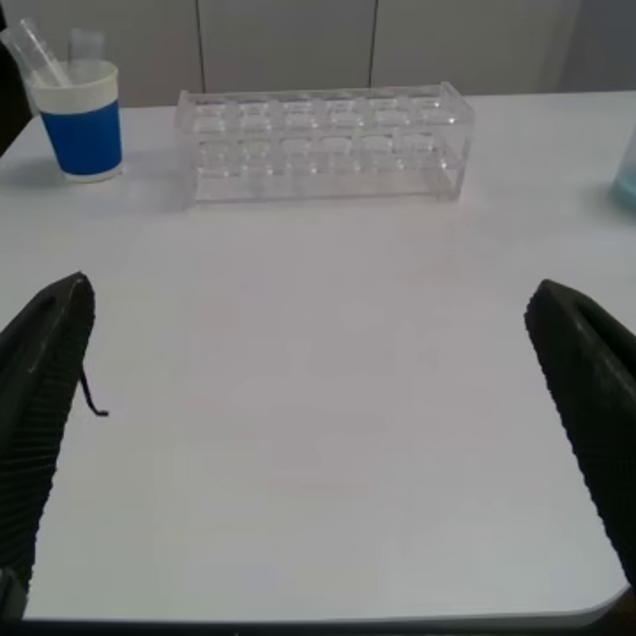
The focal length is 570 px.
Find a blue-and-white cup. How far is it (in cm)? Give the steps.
Location: (76, 106)
Endpoints: (73, 64), (79, 181)
Size in the image = sqrt((79 - 73)^2 + (181 - 64)^2) = 117 px
True size ≈ 10.4 cm
Depth = focal length * true size / size in the image = 570 * 10.4 / 117 = 50.7 cm
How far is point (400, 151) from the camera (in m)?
0.47
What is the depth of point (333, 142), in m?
0.47
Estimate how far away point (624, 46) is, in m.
1.19
